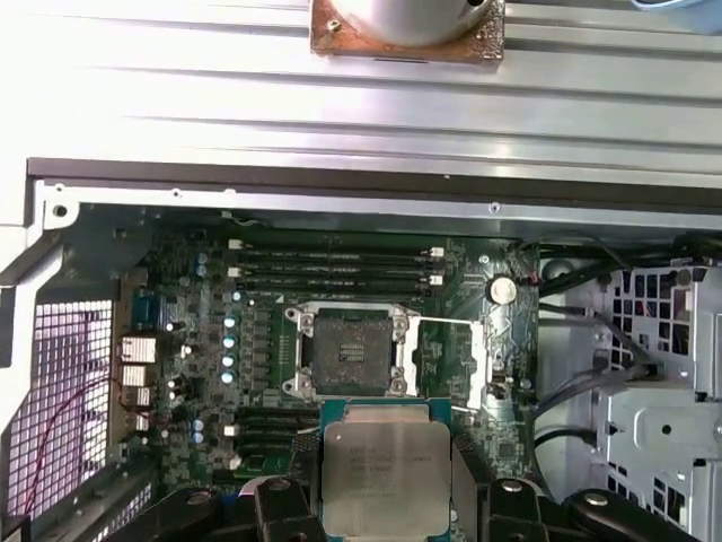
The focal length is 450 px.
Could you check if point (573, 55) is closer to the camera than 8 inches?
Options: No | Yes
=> No
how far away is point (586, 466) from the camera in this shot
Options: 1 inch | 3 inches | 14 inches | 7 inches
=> 14 inches
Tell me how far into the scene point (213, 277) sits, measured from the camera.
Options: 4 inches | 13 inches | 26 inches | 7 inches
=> 13 inches
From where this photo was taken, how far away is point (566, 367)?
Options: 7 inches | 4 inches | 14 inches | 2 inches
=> 14 inches
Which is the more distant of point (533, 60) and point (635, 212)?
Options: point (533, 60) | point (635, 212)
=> point (533, 60)
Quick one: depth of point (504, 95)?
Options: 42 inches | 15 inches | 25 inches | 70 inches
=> 15 inches
